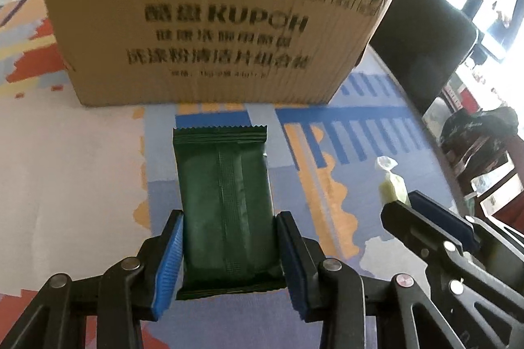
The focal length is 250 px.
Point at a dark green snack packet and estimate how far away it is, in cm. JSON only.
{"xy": [230, 240], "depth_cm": 11.0}
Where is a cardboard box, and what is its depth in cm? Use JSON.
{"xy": [175, 3], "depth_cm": 12.3}
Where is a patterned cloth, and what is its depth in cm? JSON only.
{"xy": [25, 184], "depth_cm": 14.9}
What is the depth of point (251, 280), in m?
0.105
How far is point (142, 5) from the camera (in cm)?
12.0
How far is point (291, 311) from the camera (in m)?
0.136
